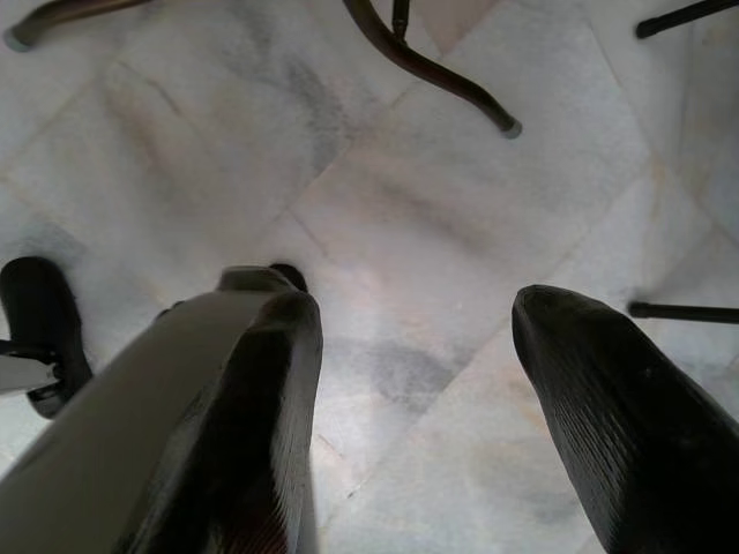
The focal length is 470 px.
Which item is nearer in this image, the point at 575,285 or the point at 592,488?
the point at 592,488

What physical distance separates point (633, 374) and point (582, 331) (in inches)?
0.47

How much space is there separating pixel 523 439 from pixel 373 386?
0.783 feet

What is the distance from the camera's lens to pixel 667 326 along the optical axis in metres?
0.721

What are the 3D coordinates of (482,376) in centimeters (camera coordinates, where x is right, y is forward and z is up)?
(15.8, 66.2, -15.1)

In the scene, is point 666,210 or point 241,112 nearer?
point 241,112

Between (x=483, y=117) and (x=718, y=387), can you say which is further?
(x=718, y=387)

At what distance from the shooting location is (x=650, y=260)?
28.03 inches

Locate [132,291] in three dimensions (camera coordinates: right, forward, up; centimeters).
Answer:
(-30.0, 58.3, -2.6)

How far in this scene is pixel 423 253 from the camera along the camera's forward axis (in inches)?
25.34

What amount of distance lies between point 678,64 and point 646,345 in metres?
0.852

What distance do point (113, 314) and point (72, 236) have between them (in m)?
0.109

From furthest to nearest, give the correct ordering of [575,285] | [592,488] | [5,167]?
[575,285]
[5,167]
[592,488]

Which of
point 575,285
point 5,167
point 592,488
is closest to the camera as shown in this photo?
point 592,488

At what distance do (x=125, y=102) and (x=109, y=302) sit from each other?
25.2cm

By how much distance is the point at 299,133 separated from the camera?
614mm

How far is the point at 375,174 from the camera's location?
2.071 ft

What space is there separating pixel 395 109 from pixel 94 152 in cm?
38.9

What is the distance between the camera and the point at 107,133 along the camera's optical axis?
57.6 centimetres

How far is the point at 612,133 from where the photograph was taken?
0.696m

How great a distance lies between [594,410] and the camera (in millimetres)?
67

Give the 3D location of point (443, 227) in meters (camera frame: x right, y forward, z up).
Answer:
(0.102, 0.648, 0.059)

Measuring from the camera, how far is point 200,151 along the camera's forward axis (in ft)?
1.952
